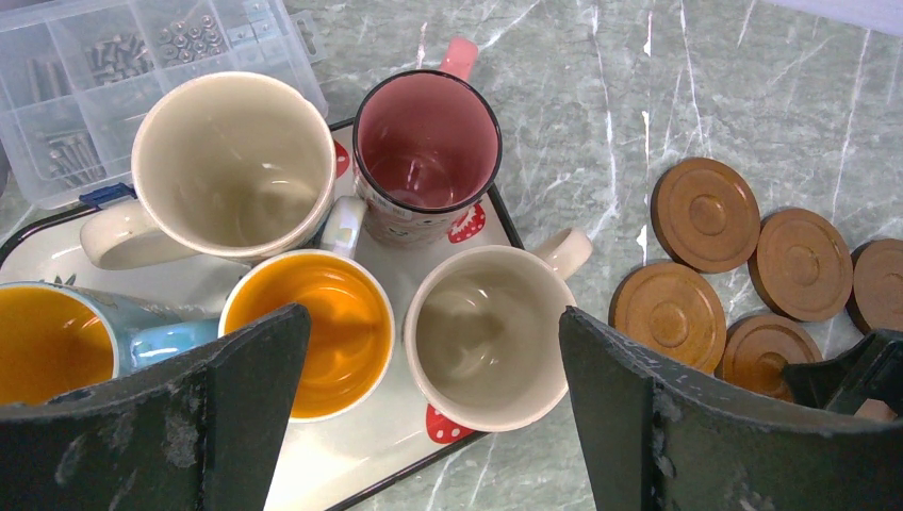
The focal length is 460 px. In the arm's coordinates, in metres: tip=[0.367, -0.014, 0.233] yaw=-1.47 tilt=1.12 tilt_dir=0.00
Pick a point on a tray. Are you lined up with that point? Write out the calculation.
Tray: pixel (346, 457)
Spot straight below the gripper: (404, 328)
Error right in the picture ≈ -0.025 m
Error up in the picture ≈ -0.086 m
Picture right, in the arm's axes = (cos(yaw), sin(yaw)) = (cos(-1.47), sin(-1.47)) = (0.101, -0.995)
Picture up, in the arm's axes = (-sin(yaw), cos(yaw)) = (0.995, 0.101)
Move = error right × picture right + error up × picture up = -0.025 × (0.101, -0.995) + (-0.086) × (0.995, 0.101) = (-0.088, 0.016) m
New position = tip + move = (0.367, -0.014) + (-0.088, 0.016) = (0.279, 0.002) m
Distance to move = √((-0.088)² + 0.016²) = 0.089 m
Lined up (within 0.02 m)? 0.089 ≥ 0.02, so no
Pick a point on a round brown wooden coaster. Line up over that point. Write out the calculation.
Round brown wooden coaster: pixel (666, 313)
Spot straight below the gripper: (404, 328)
Error right in the picture ≈ 0.242 m
Error up in the picture ≈ 0.026 m
Picture right, in the arm's axes = (cos(yaw), sin(yaw)) = (cos(-1.47), sin(-1.47)) = (0.101, -0.995)
Picture up, in the arm's axes = (-sin(yaw), cos(yaw)) = (0.995, 0.101)
Move = error right × picture right + error up × picture up = 0.242 × (0.101, -0.995) + 0.026 × (0.995, 0.101) = (0.050, -0.238) m
New position = tip + move = (0.367, -0.014) + (0.050, -0.238) = (0.417, -0.252) m
Distance to move = √(0.050² + (-0.238)²) = 0.243 m
Lined up already (within 0.02 m)? 0.243 ≥ 0.02, so no
